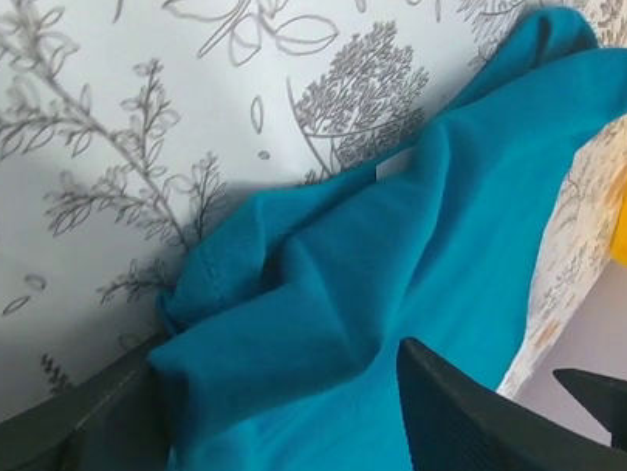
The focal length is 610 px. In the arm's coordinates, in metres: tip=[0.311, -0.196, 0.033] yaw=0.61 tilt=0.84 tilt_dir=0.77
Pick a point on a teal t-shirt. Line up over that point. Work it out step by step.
Teal t-shirt: pixel (424, 209)
Where the gripper would land: (282, 350)
Gap right in the picture ≈ 0.052 m
Gap up in the picture ≈ 0.016 m
Picture right, in the arm's axes = (cos(yaw), sin(yaw)) = (cos(0.61), sin(0.61)) = (0.820, 0.573)
Picture up, in the arm's axes = (-sin(yaw), cos(yaw)) = (-0.573, 0.820)
Move = gap right * picture right + gap up * picture up = 0.052 * (0.820, 0.573) + 0.016 * (-0.573, 0.820) = (0.033, 0.043) m
New position = tip + move = (0.311, -0.196) + (0.033, 0.043) = (0.344, -0.153) m
Length of the move = sqrt(0.033^2 + 0.043^2) = 0.054 m
Lined up before the move (within 0.02 m)? 0.054 >= 0.02, so no
